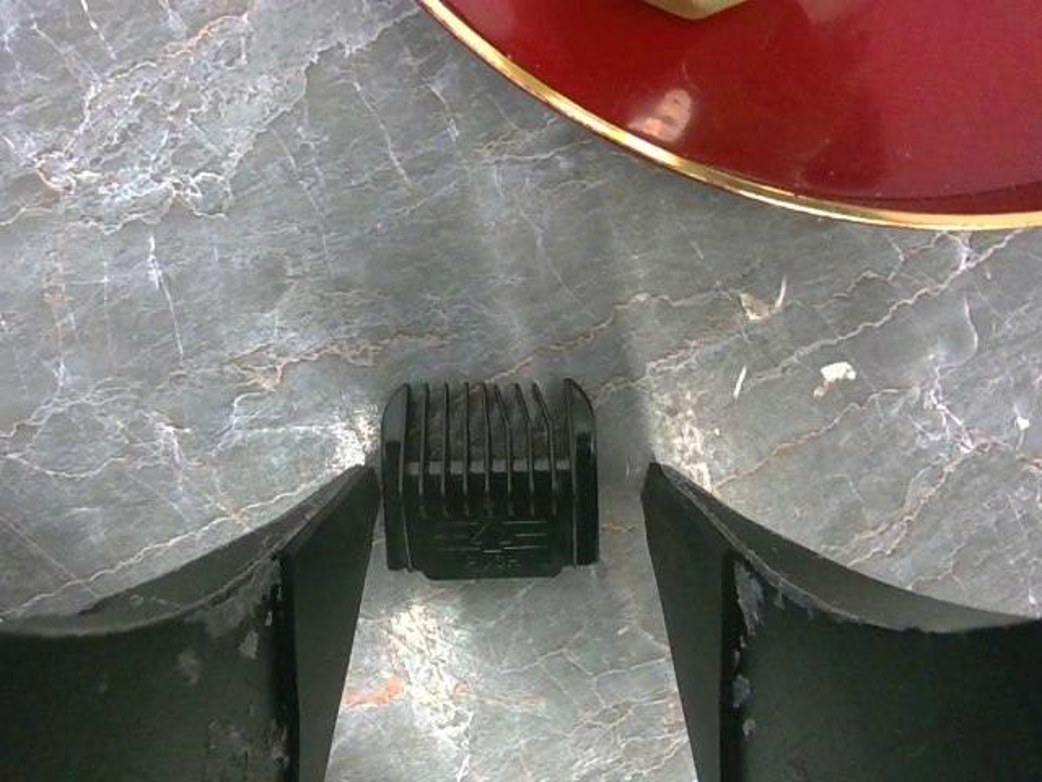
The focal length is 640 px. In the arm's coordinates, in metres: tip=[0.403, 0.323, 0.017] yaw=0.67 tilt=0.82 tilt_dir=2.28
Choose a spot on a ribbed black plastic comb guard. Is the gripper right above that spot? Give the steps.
Ribbed black plastic comb guard: pixel (512, 505)
Going straight down, the gripper lands at: (509, 481)
Offset right in the picture: about 0.001 m
Offset up in the picture: about -0.003 m
Picture right, in the arm's axes = (cos(yaw), sin(yaw)) = (cos(0.67), sin(0.67)) = (0.784, 0.621)
Picture up, in the arm's axes = (-sin(yaw), cos(yaw)) = (-0.621, 0.784)
Move = offset right * picture right + offset up * picture up = 0.001 * (0.784, 0.621) + (-0.003) * (-0.621, 0.784) = (0.003, -0.002) m
Target = tip + move = (0.403, 0.323) + (0.003, -0.002) = (0.406, 0.321) m
Length of the move = sqrt(0.003^2 + (-0.002)^2) = 0.004 m
Lined up (within 0.02 m)? 0.004 < 0.02, so yes
